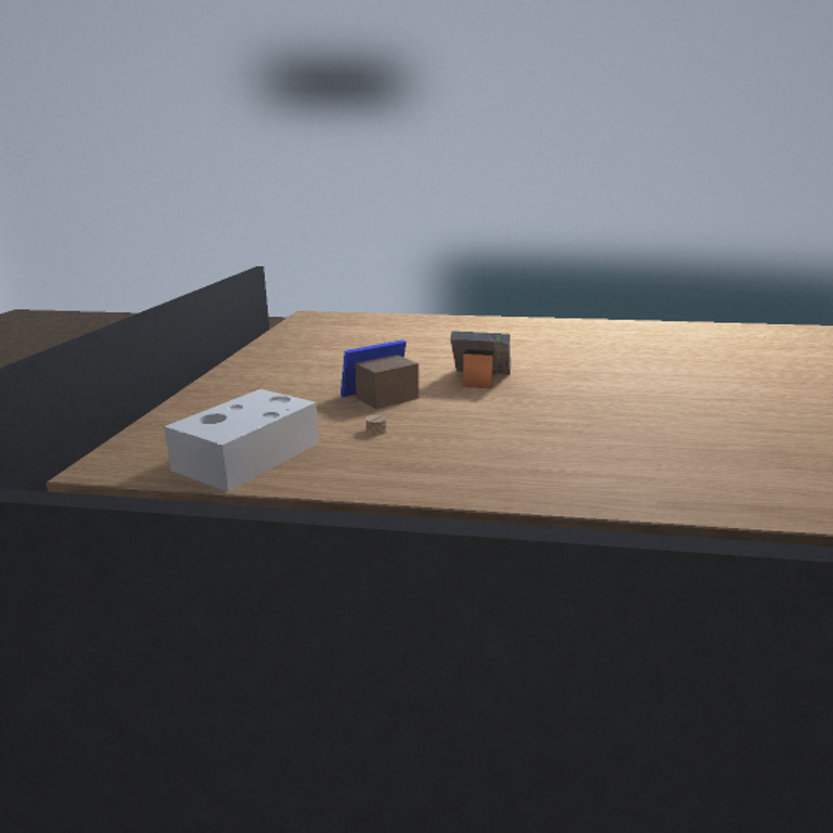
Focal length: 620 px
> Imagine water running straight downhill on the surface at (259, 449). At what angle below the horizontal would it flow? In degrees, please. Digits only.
90
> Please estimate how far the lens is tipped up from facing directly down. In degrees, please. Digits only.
68
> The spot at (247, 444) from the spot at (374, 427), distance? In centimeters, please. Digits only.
22
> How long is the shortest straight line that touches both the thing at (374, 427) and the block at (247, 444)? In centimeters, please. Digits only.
8
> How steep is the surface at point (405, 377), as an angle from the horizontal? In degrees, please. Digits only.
90
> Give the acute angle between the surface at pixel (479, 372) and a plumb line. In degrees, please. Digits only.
0
